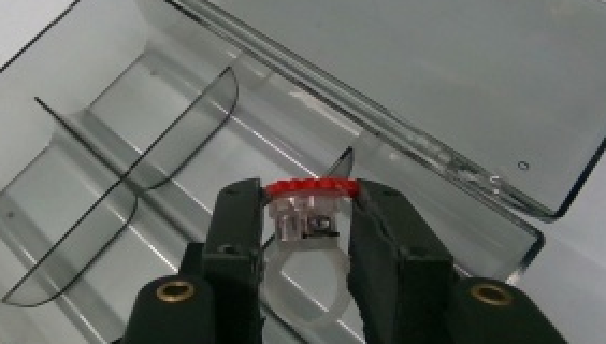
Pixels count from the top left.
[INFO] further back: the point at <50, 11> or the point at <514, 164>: The point at <50, 11>
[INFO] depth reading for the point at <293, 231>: 9.4 cm
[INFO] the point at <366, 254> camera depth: 8.9 cm
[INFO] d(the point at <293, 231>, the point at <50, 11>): 21.7 cm
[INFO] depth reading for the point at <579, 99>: 18.2 cm
